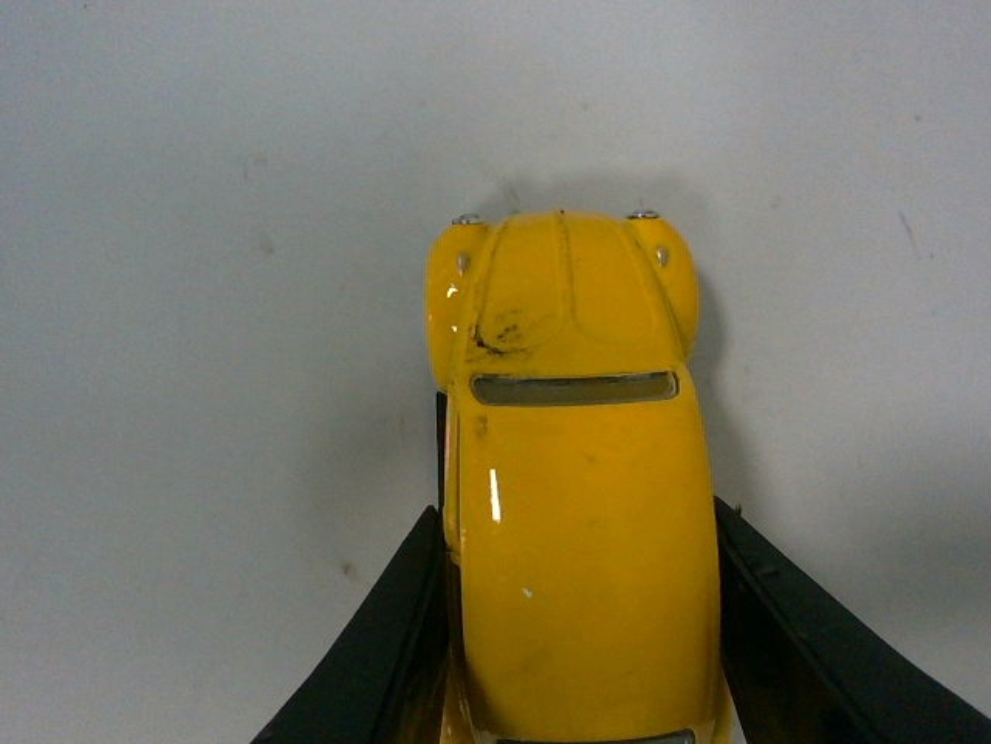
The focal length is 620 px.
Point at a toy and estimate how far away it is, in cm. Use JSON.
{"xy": [562, 313], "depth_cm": 9.4}
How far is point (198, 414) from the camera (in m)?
0.12
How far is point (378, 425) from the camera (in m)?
0.12
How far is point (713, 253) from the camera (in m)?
0.13
